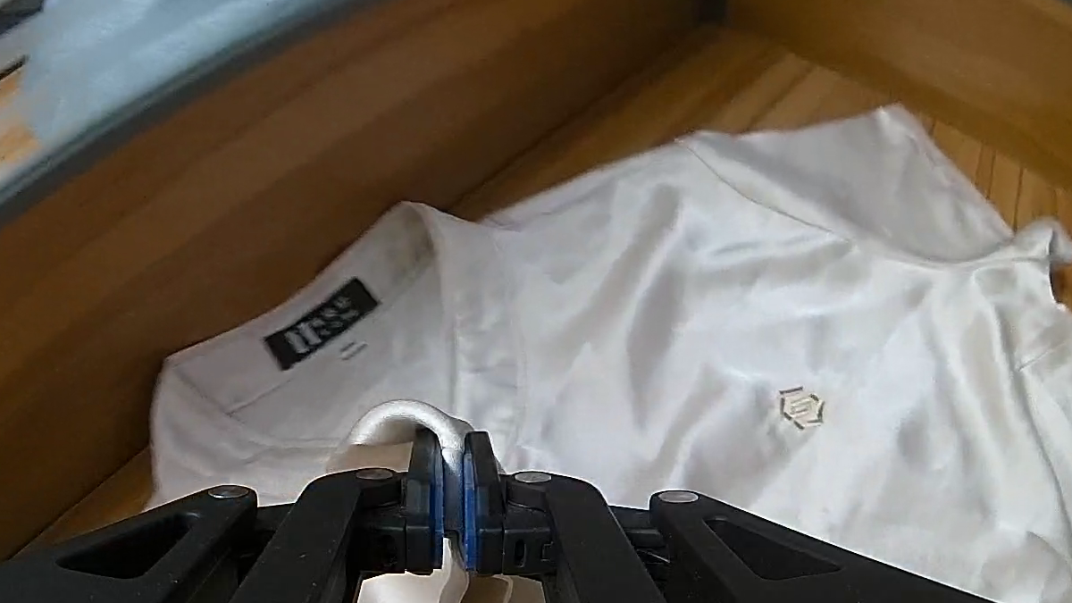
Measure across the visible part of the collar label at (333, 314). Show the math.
True size ≈ 5.4 cm
Endpoints: (273, 357), (368, 290)
Size in pixels = √((368 - 273)² + (357 - 290)²) = 116 px
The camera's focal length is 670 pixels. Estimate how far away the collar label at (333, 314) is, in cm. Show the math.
Depth = focal length × true size / size in pixels = 670 × 5.4 / 116 = 31.2 cm
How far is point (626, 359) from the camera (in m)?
0.276
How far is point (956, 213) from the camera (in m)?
0.303
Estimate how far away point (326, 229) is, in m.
0.299
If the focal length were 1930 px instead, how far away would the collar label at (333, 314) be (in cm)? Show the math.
Depth = focal length × true size / size in pixels = 1930 × 5.4 / 116 = 89.8 cm
